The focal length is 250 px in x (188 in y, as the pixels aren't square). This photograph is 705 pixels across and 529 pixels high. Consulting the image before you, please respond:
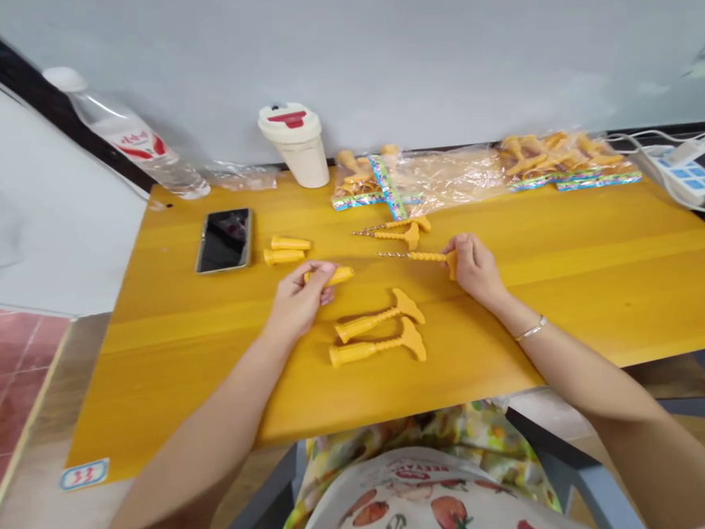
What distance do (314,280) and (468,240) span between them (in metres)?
0.192

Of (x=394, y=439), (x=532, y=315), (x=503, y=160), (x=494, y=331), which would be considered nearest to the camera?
(x=532, y=315)

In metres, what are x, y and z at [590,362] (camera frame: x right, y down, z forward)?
(0.265, 0.144, 0.237)

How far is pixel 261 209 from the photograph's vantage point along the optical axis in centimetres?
52.5

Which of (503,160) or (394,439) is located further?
(503,160)

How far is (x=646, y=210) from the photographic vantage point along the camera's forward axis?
15.55 inches

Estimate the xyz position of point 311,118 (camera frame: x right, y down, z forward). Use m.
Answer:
(-0.055, -0.283, 0.400)

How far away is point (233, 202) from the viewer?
1.755 ft

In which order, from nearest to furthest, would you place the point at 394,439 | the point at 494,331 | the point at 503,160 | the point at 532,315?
the point at 532,315 → the point at 494,331 → the point at 394,439 → the point at 503,160

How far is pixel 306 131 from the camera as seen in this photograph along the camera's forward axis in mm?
403

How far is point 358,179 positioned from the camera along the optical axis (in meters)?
0.463

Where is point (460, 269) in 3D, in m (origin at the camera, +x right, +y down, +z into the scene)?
(0.132, 0.008, 0.289)

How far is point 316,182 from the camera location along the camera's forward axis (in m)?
0.501

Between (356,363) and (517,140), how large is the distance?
62.6 cm

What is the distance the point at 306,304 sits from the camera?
0.992ft

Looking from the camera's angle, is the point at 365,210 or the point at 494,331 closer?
the point at 494,331

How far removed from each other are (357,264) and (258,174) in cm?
32.6

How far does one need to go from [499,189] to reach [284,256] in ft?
1.419

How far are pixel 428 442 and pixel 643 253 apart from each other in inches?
21.81

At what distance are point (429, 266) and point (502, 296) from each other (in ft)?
0.443

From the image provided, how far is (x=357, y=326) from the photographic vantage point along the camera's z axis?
12.92 inches

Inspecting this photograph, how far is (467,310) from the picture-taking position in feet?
1.116

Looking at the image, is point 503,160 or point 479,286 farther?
point 503,160
